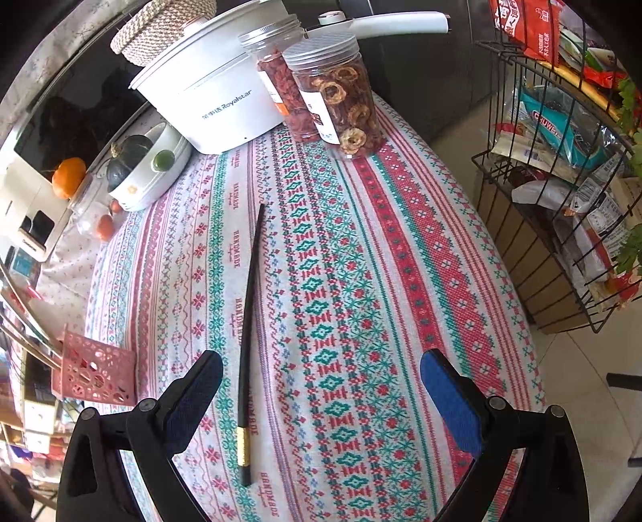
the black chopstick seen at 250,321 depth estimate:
18.7 centimetres
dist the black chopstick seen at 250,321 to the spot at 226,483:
14.2 centimetres
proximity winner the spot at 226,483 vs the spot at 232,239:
the spot at 226,483
